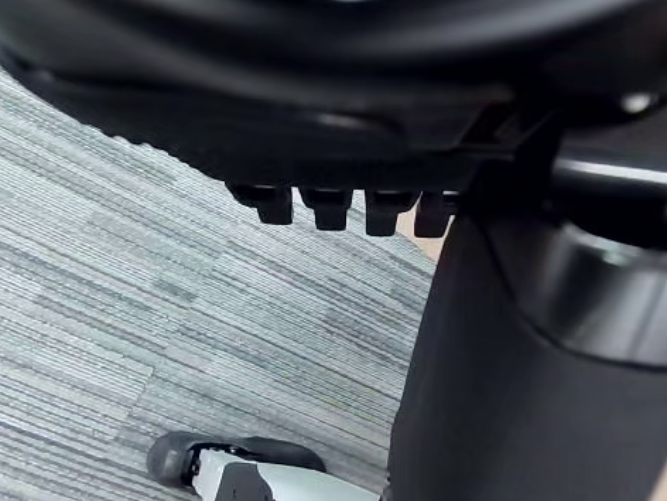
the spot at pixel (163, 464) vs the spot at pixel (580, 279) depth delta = 0.40 metres.
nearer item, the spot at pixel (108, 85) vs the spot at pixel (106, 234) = The spot at pixel (108, 85).
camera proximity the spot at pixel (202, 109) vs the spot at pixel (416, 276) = The spot at pixel (202, 109).
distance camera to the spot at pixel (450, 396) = 0.06 metres.
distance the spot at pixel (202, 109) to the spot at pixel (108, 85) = 0.01 metres.
